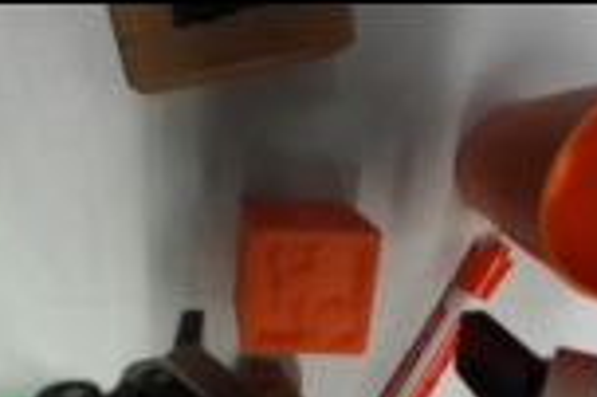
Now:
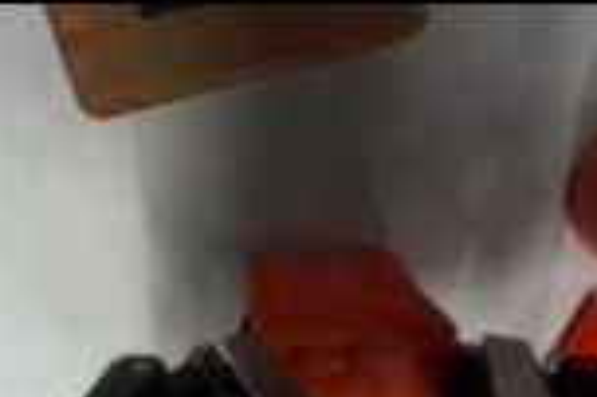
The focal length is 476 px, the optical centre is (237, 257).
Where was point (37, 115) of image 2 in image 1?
[82, 96]
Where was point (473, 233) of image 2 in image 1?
[392, 194]
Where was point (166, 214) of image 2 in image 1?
[173, 173]
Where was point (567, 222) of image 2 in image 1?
[456, 188]
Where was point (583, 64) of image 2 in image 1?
[461, 78]
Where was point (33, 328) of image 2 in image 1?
[64, 260]
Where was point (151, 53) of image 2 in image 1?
[179, 50]
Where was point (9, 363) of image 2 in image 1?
[43, 290]
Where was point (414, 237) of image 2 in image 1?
[351, 196]
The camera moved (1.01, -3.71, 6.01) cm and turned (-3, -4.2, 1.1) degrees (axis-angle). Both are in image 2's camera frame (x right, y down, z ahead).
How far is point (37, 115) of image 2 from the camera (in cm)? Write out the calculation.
Match in image 1: (82, 96)
Lens distortion: small
Without the rotation = (82, 96) rotated by (3, 4.2, -1.1) degrees = (114, 74)
Shift in x = 114 − 37 = 77 px
Pixels from centre = 114 − 237 = -123 px
Depth = (focal length × move right − pixels from centre × move ahead) / shift = (476 × 1.01 − (-123) × 6.01) / 77 = (480.76 − (-739.23)) / 77 = 1219.99 / 77 = 15.8 cm
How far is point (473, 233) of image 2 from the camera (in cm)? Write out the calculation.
Match in image 1: (392, 194)
Lens distortion: small
Without the rotation = (392, 194) rotated by (3, 4.2, -1.1) degrees = (432, 163)
Shift in y = 163 − 233 = -70 px
Pixels from centre = 163 − 257 = -94 px
Depth = (focal length × move down − pixels from centre × move ahead) / shift = (476 × (-3.71) − (-94) × 6.01) / (-70) = (-1765.96 − (-564.94)) / (-70) = -1201.02 / (-70) = 17.2 cm
